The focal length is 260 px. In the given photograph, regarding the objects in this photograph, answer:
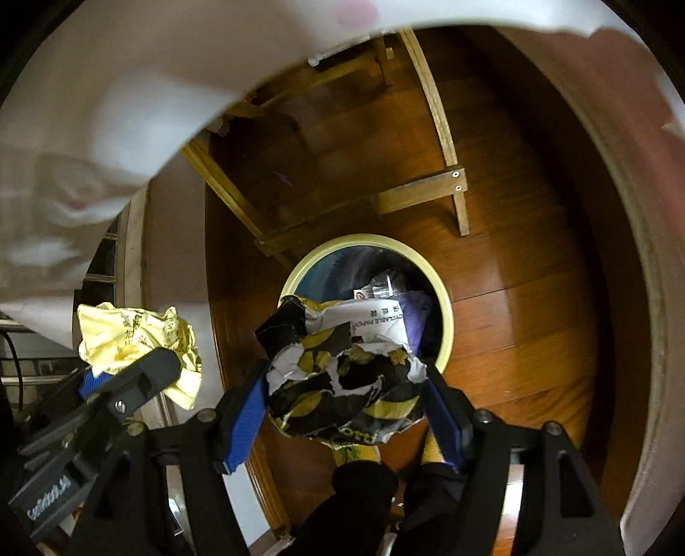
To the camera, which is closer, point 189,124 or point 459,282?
point 189,124

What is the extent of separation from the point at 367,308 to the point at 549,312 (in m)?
0.54

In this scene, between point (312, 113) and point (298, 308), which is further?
point (312, 113)

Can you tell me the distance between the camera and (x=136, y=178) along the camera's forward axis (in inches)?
3.58

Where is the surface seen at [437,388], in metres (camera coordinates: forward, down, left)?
(0.093, 0.037, -0.037)

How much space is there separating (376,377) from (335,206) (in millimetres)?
413

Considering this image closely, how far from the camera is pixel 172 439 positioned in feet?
0.21

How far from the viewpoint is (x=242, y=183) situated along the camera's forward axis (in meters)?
0.81

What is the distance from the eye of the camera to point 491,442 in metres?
0.06

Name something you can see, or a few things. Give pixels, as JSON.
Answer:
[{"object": "round cream-rimmed trash bin", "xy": [448, 325]}]

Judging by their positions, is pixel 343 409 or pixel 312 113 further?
pixel 312 113

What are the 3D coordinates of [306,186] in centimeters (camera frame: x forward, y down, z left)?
(70.3, -31.0, 10.7)

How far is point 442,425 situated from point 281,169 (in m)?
0.83

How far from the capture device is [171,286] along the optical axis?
1.809ft

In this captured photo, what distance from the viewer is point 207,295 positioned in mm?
660

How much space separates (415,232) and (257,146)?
2.116ft

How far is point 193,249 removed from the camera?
2.094 ft

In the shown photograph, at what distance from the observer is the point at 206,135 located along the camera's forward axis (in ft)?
2.44
